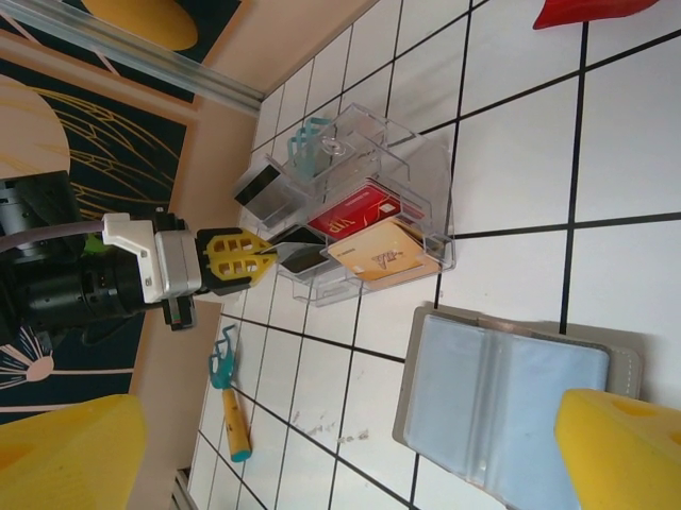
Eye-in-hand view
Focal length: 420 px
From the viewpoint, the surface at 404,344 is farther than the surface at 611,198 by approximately 112 mm.
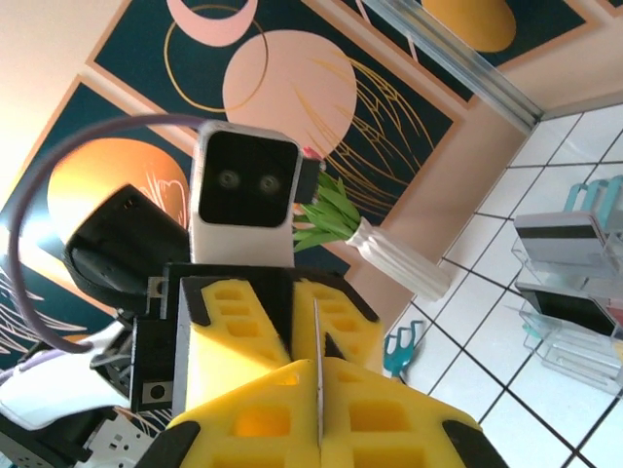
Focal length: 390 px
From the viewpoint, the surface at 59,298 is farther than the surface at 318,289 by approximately 585 mm.
